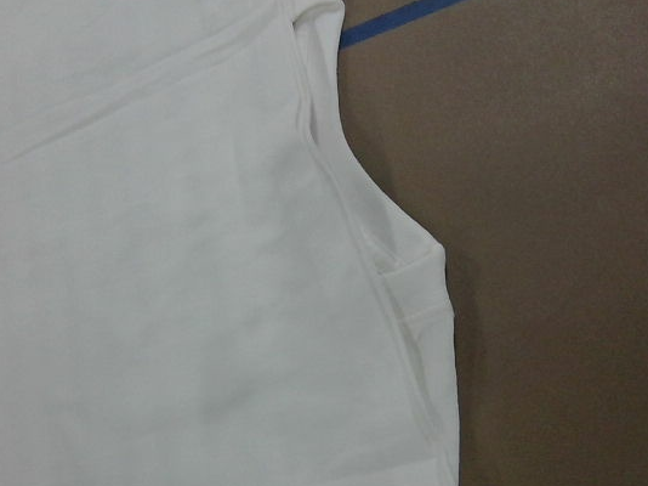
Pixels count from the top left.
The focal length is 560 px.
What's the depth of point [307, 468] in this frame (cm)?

24.3

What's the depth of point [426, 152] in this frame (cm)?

25.6

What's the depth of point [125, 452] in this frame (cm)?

28.0

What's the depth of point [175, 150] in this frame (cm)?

30.9

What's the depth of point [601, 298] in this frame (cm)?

21.4

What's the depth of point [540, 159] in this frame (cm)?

23.5

